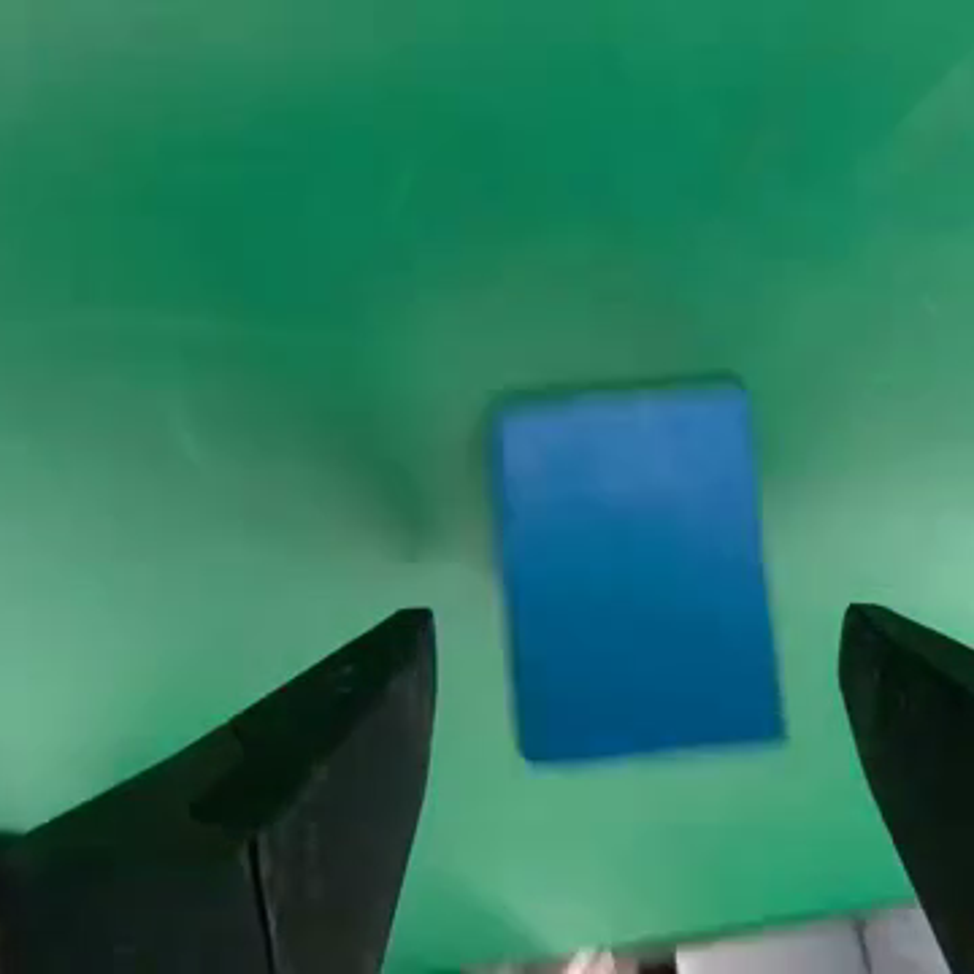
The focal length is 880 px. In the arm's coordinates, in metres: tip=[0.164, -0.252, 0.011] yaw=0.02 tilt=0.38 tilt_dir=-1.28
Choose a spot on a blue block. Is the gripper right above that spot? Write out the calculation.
Blue block: at (634, 566)
Where the gripper would land: (634, 647)
Offset right in the picture ≈ -0.002 m
Offset up in the picture ≈ 0.018 m
Picture right, in the arm's axes = (cos(yaw), sin(yaw)) = (cos(0.02), sin(0.02)) = (1.000, 0.020)
Picture up, in the arm's axes = (-sin(yaw), cos(yaw)) = (-0.020, 1.000)
Move = offset right × picture right + offset up × picture up = -0.002 × (1.000, 0.020) + 0.018 × (-0.020, 1.000) = (-0.002, 0.018) m
Target = tip + move = (0.164, -0.252) + (-0.002, 0.018) = (0.162, -0.234) m
Length of the move = √((-0.002)² + 0.018²) = 0.018 m
Lined up (within 0.02 m)? 0.018 < 0.02, so yes
